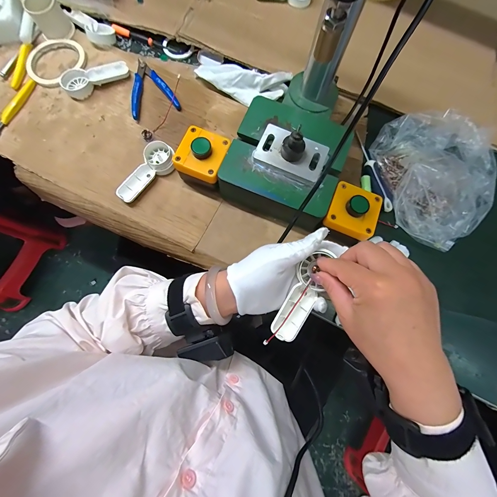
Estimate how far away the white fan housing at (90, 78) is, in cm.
44.1
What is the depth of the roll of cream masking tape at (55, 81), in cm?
45.2
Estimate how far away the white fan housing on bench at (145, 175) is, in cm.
40.7
